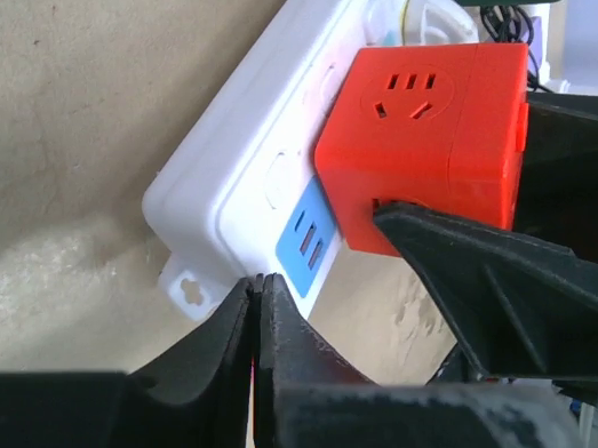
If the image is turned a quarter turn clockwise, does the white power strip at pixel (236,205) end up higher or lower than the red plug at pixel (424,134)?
higher
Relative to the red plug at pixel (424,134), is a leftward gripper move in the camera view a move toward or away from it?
away from
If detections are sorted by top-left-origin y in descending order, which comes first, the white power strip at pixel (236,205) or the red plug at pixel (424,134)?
the white power strip
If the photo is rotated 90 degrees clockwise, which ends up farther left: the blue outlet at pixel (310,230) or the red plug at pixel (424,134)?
the blue outlet
